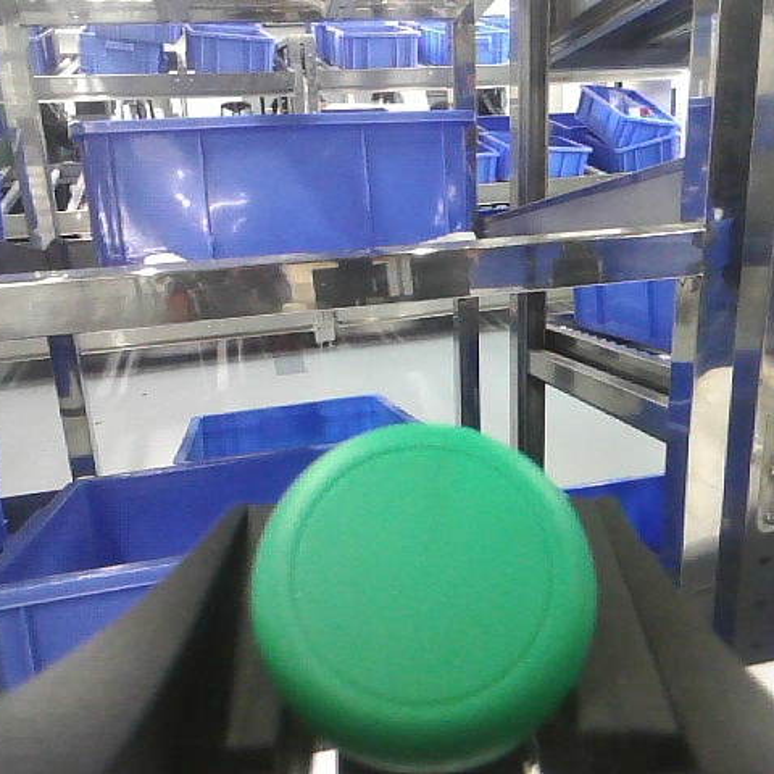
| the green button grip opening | 0.035 m |
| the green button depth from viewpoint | 0.081 m |
